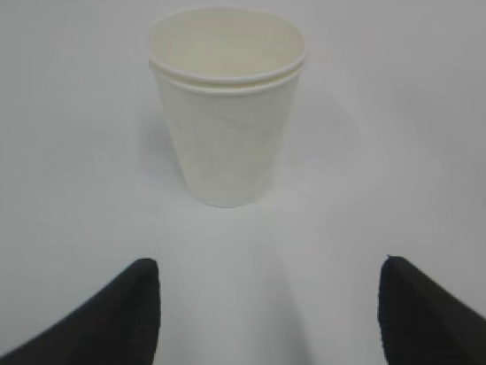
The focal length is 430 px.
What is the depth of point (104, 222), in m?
0.229
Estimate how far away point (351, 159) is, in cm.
26.9
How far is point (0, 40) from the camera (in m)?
0.362
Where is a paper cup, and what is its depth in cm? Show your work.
Position in the image: (227, 64)
Endpoints: (213, 7), (267, 188)
Span in the image = sqrt((267 - 213)^2 + (188 - 7)^2) = 189 px
Actual span ≈ 9.8 cm
Distance = focal length * actual span / span in the image = 430 * 9.8 / 189 = 22.3 cm
